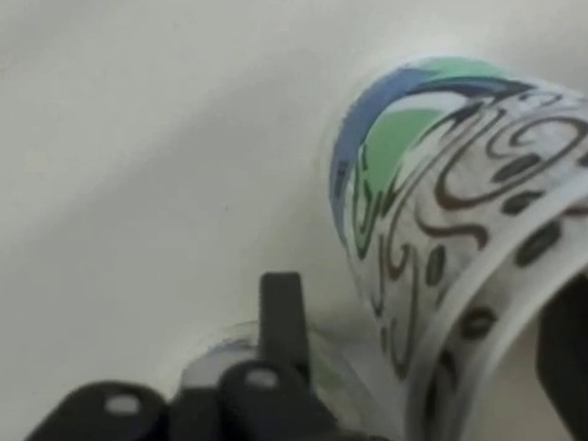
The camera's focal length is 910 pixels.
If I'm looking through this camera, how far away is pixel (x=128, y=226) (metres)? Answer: Close to 0.243 m.
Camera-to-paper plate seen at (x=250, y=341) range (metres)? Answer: This photo doesn't show any paper plate.
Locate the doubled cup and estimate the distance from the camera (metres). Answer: (x=457, y=197), 0.167 m
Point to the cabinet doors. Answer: I'd need a view that shows the cabinet doors, and this one doesn't.
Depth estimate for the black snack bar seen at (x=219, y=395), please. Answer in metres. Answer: This photo doesn't show any black snack bar.
